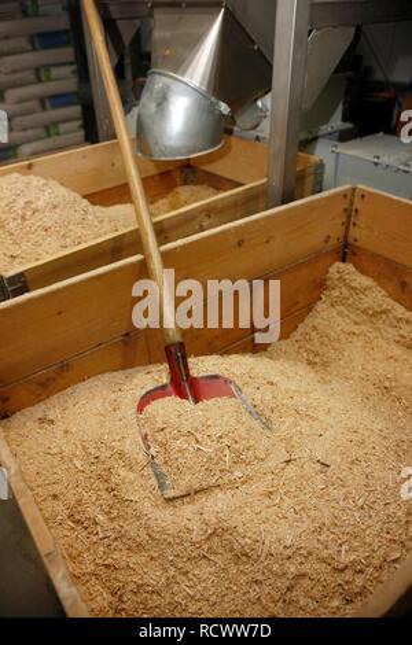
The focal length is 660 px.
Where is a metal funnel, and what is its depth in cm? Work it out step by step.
Pixel: (197, 81)
Edges: (164, 158), (227, 8)
Span in pixels = sqrt((227 - 164)**2 + (158 - 8)**2) = 163 px
True span ~ 59.6 cm
Depth = focal length * true span / span in pixels = 660 * 59.6 / 163 = 241.3 cm
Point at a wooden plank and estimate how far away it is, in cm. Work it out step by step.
Pixel: (162, 228)
Edges: (28, 280), (264, 192)
Span in pixels = sqrt((264 - 28)**2 + (280 - 192)**2) = 252 px
True span ~ 90.4 cm
Depth = focal length * true span / span in pixels = 660 * 90.4 / 252 = 236.8 cm
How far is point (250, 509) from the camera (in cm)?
161.9
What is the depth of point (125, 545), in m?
1.599
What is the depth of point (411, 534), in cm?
163.0
